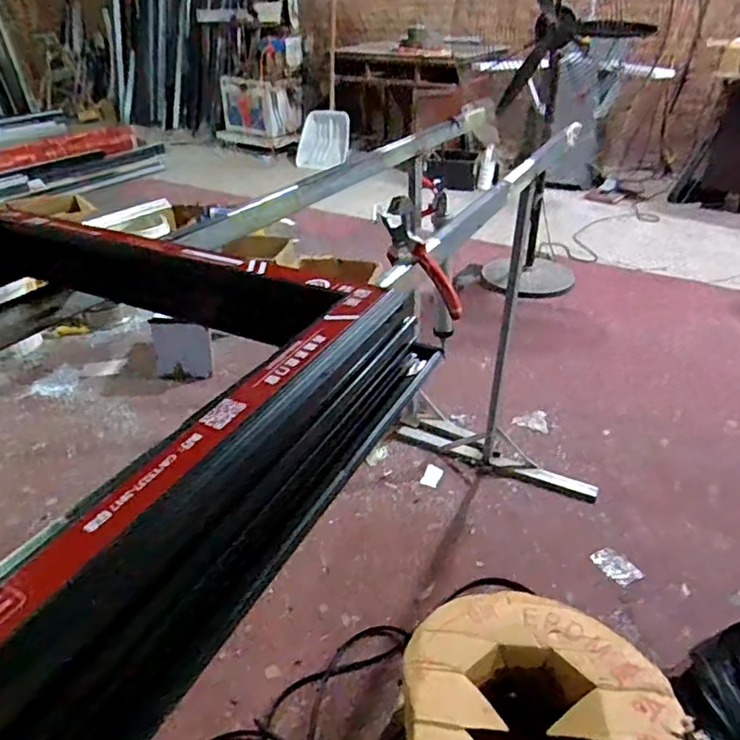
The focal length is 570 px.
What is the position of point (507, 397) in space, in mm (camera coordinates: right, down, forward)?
(541, 107, 2223)

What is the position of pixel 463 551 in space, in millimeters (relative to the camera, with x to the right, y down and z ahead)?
(239, 466, 1448)

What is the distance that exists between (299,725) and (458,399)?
1134 mm

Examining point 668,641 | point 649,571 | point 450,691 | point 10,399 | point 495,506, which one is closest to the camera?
point 450,691

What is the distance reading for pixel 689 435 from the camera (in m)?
1.715

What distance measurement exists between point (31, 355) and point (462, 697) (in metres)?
2.116

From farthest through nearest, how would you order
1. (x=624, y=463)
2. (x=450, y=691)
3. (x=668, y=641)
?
(x=624, y=463) > (x=668, y=641) > (x=450, y=691)

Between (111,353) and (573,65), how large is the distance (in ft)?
7.441

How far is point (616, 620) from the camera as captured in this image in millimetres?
1261

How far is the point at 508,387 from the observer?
2.244 meters

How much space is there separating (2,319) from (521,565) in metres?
1.224

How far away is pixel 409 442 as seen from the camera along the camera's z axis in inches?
71.09

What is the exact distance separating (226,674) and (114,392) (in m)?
1.261

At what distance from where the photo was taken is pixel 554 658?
1037 mm

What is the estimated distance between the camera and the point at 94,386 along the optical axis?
2122mm

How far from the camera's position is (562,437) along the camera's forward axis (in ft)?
6.065

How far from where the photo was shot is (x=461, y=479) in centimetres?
166.0

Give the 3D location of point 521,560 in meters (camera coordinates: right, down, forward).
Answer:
(0.381, 0.480, 1.424)

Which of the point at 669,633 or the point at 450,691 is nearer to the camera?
the point at 450,691

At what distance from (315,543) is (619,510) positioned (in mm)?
881

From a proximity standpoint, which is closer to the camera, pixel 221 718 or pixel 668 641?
pixel 221 718

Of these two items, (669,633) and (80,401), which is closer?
(669,633)

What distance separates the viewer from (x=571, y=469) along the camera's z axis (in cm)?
182.6
